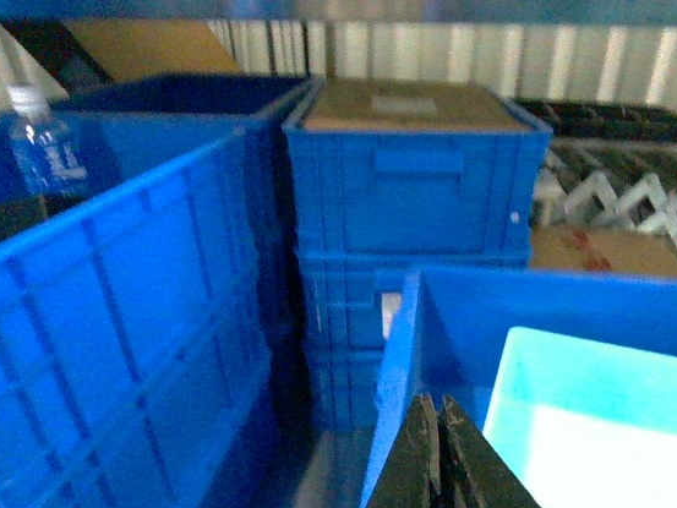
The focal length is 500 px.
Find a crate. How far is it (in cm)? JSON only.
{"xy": [378, 192], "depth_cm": 61.0}
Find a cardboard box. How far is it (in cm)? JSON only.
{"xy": [561, 247], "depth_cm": 99.6}
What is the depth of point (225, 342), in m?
0.57
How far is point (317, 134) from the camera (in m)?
0.57
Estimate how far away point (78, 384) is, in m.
0.35
